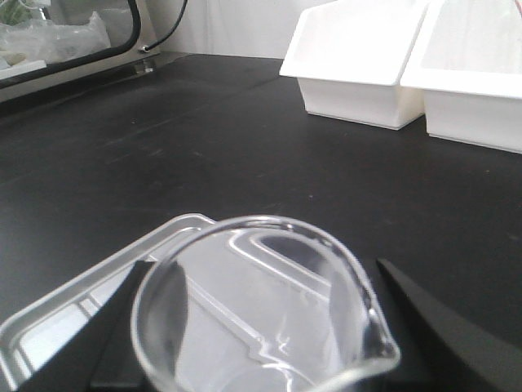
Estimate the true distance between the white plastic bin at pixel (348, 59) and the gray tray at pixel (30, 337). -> About 17.1 inches.
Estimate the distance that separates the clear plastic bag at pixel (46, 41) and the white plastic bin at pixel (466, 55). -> About 32.6 inches.
